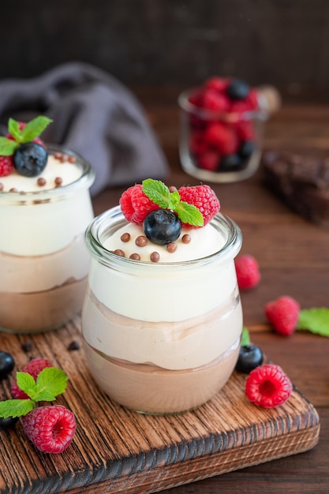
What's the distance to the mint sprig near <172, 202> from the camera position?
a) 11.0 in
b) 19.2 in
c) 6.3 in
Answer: b) 19.2 in
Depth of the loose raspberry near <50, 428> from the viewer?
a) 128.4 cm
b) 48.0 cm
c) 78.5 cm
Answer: b) 48.0 cm
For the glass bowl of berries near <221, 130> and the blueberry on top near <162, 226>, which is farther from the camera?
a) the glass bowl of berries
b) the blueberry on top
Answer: a) the glass bowl of berries
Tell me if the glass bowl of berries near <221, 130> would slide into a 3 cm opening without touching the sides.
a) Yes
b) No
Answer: b) No
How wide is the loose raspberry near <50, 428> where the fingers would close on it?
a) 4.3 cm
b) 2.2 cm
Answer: b) 2.2 cm
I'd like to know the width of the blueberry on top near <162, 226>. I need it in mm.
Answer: 17 mm
